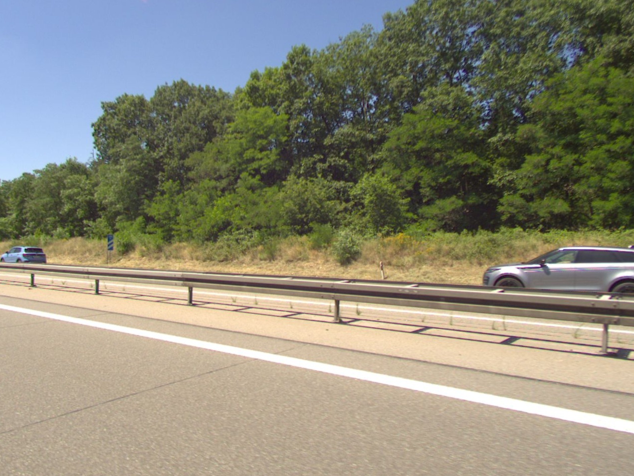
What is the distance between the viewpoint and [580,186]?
113 ft

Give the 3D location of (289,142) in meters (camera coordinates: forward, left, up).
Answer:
(55.33, 3.11, 10.22)

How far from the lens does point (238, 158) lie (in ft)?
163

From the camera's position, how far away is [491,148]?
143 feet

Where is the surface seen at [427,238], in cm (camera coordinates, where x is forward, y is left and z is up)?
(3201, -664, 1)

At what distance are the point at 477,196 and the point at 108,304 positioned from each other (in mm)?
35300

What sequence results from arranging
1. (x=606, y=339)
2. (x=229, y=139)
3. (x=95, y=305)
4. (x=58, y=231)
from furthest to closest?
(x=58, y=231) → (x=229, y=139) → (x=95, y=305) → (x=606, y=339)

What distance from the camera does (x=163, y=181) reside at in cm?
5778

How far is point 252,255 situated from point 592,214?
2421 cm

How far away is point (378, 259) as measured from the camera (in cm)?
3160

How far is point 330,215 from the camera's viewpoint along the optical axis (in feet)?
133

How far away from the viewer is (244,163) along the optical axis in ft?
165

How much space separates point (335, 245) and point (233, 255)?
31.5 ft

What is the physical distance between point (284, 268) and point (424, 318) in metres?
24.7

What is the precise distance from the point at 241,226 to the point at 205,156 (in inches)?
619

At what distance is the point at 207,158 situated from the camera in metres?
50.8

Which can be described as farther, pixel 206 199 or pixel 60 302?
pixel 206 199

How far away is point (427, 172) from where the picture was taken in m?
42.6

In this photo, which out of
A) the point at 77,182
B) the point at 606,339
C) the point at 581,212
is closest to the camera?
the point at 606,339

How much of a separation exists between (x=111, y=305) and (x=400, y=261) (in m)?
21.9

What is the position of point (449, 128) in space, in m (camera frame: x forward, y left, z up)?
(40.59, -10.10, 8.30)

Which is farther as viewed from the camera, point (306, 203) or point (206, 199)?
point (206, 199)

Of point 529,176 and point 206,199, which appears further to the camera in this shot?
point 206,199
